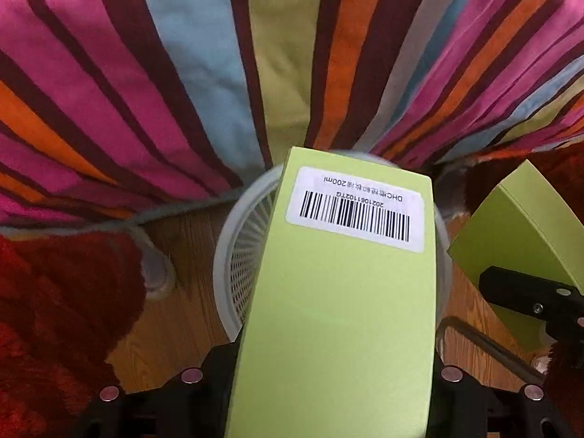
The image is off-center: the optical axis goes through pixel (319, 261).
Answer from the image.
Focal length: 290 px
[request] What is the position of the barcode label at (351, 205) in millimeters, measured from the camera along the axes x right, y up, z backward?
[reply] 8, 12, -75
